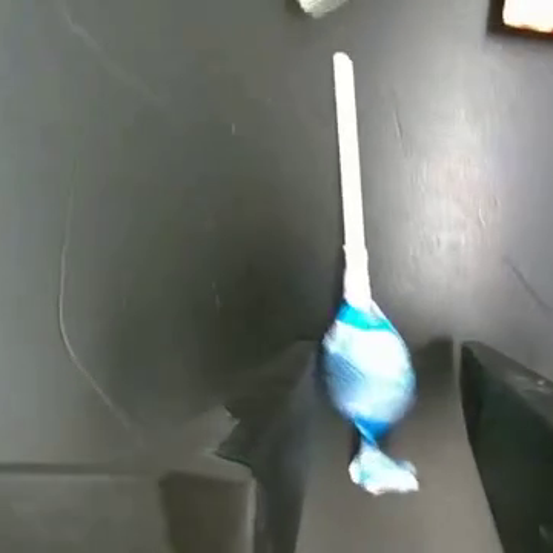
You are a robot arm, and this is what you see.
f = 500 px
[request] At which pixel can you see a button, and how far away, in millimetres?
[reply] I'd need a view that shows the button, and this one doesn't.
[request] Is there a lollipop in view? (Y/N)
[reply] Y
